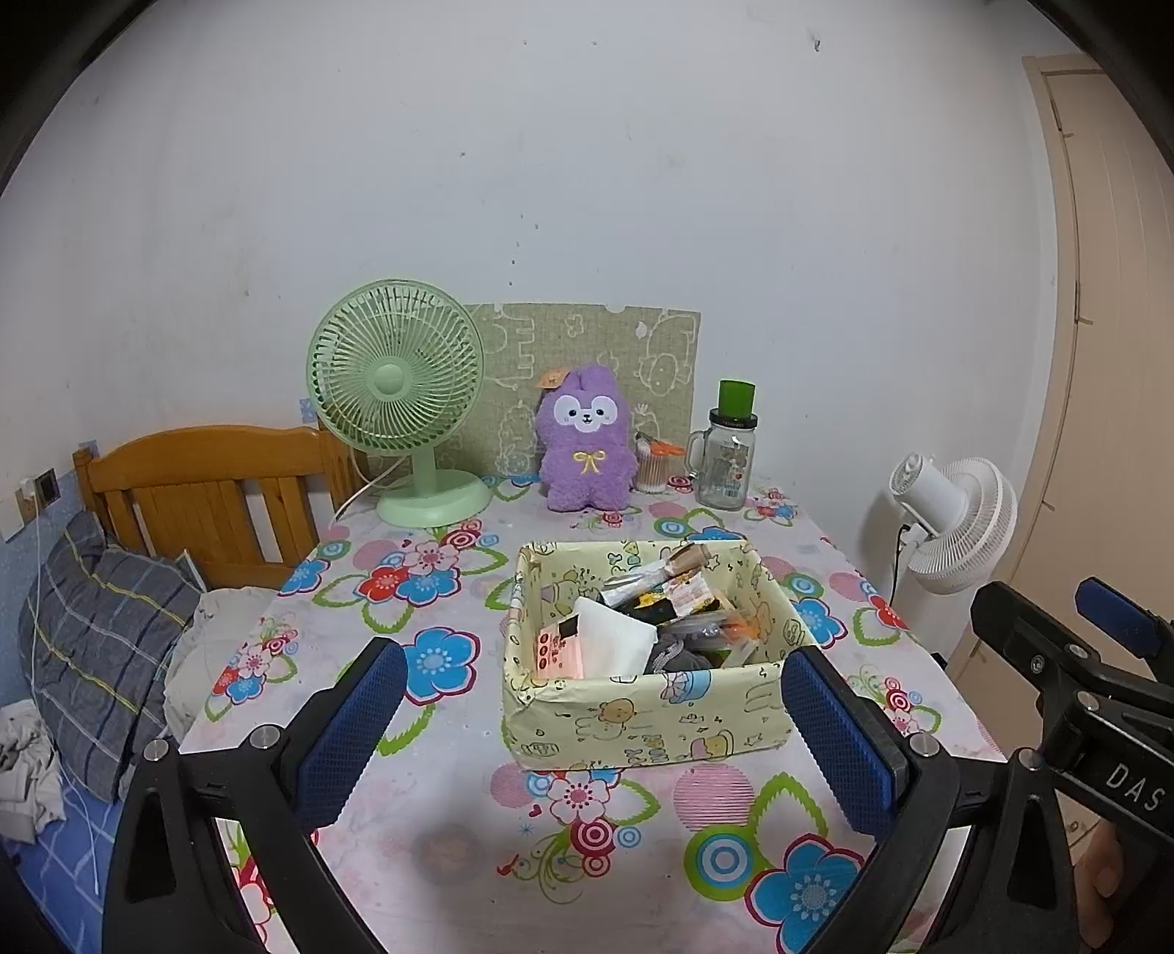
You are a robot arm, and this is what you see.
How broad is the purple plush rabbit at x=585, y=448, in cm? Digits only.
13.6

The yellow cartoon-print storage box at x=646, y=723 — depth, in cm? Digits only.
24.6

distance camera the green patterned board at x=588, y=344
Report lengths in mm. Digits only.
676

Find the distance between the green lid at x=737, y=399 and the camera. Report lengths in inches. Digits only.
23.4

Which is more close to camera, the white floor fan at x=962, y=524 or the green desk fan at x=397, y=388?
green desk fan

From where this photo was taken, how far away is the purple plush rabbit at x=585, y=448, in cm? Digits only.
61.9

